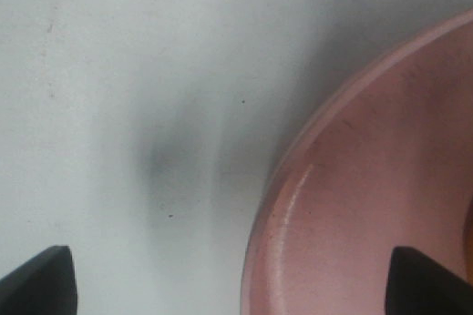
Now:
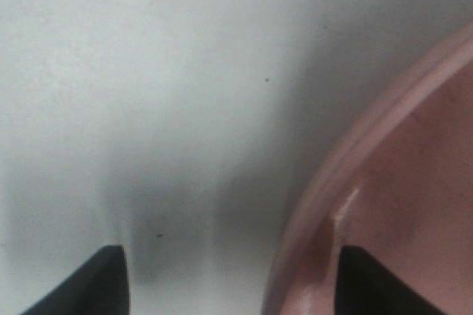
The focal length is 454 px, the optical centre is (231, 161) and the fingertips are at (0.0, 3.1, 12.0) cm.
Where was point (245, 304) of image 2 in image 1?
[231, 260]
